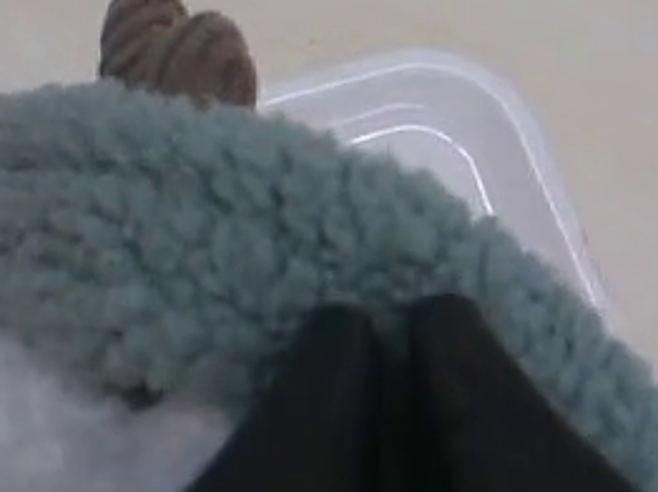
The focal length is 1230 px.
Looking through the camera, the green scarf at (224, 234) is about 0.129 metres away.
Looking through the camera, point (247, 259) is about 0.128 metres away.
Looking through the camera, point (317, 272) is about 0.126 metres away.
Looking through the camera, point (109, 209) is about 0.133 metres away.
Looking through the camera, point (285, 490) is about 0.084 metres away.
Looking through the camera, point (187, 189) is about 0.133 metres away.
